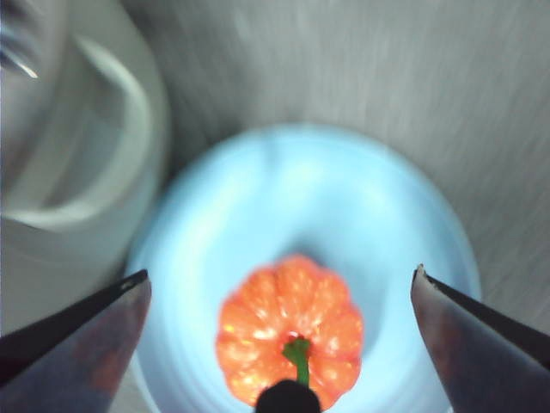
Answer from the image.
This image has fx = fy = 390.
**Question:** Whether the blue plate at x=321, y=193 is to the gripper's right.
**Answer:** yes

**Question:** what is distance of the blue plate to the camera
I need it in cm.
**Answer:** 25.4 centimeters

